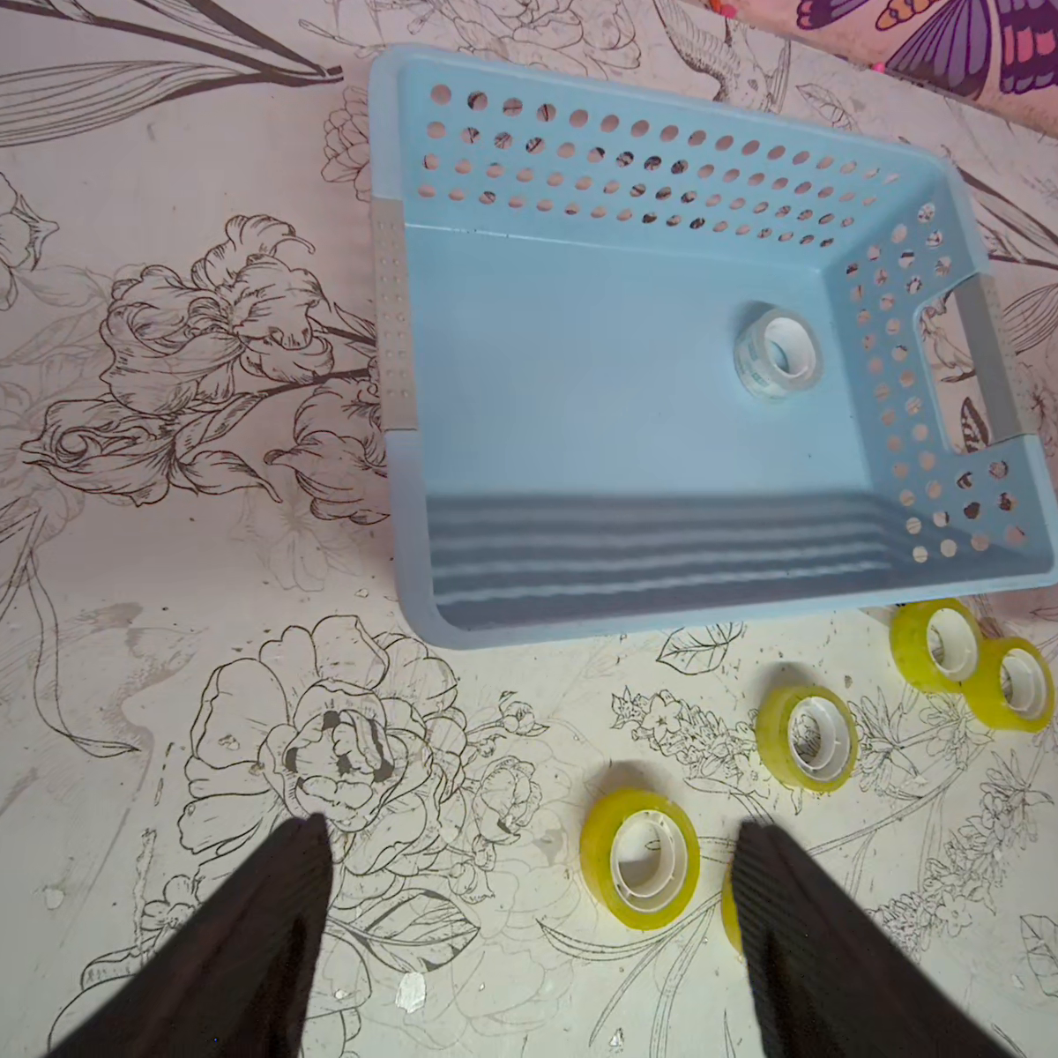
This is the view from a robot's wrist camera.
Can you tell me which is farther away, the light blue plastic basket or the yellow roll at (637, 831)?
=> The light blue plastic basket.
How wide should I open the fingers to get around the yellow roll at (637, 831) in cm?
=> Around 5.1 cm.
